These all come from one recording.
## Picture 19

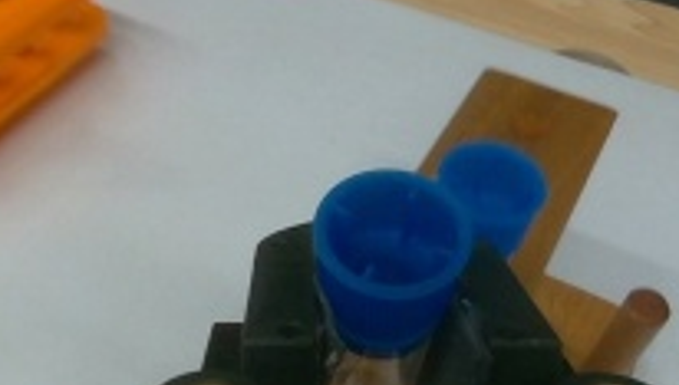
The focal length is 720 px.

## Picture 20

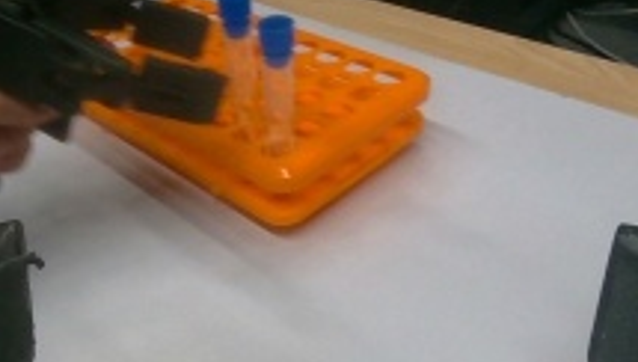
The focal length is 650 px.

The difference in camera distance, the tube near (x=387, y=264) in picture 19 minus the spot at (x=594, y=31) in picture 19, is -30.8 centimetres.
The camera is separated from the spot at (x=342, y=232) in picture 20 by 34.6 centimetres.
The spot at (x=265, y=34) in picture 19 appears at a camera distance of 34.4 centimetres.
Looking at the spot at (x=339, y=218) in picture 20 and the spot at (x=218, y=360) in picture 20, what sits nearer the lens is the spot at (x=218, y=360) in picture 20.
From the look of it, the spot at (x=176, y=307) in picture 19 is 23.8 centimetres from the camera.
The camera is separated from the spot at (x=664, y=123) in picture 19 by 30.8 centimetres.
